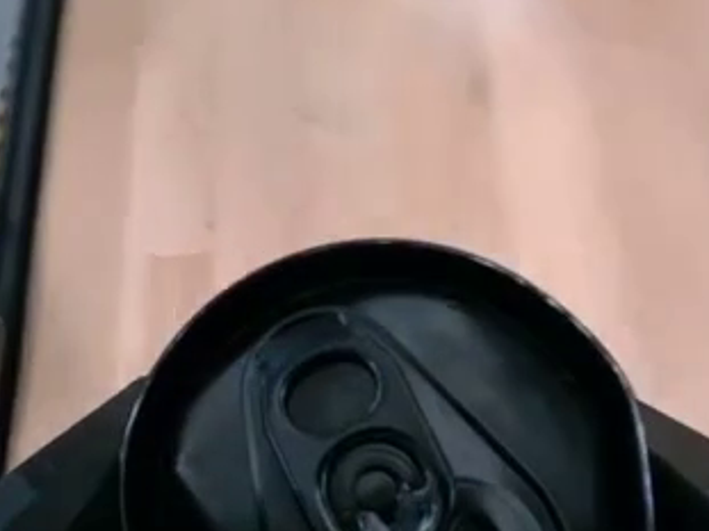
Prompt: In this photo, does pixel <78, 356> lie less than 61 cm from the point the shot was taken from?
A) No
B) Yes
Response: B

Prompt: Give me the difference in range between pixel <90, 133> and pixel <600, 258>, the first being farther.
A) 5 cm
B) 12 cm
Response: A

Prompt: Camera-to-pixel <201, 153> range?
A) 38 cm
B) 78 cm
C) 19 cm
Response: A

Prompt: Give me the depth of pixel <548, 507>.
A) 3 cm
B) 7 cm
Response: B

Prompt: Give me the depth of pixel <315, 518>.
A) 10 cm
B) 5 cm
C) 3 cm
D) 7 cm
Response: D

